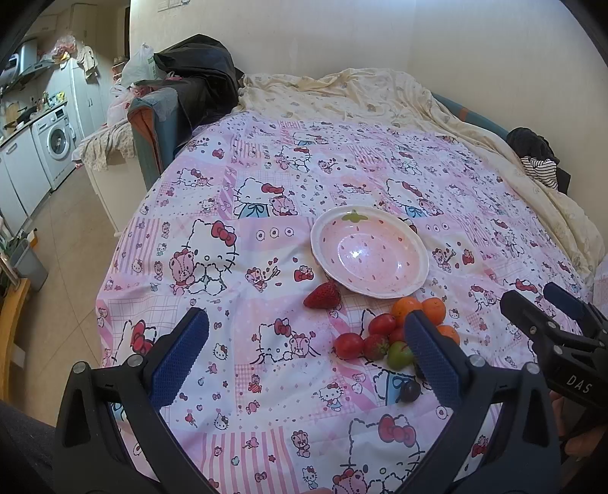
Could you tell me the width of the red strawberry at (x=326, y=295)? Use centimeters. I'd say 4.0 centimeters.
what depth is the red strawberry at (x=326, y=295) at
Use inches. Approximately 11.1 inches.
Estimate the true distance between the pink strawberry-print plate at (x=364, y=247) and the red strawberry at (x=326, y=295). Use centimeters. approx 14.2 centimeters
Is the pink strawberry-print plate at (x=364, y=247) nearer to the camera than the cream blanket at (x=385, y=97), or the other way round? Going with the pink strawberry-print plate.
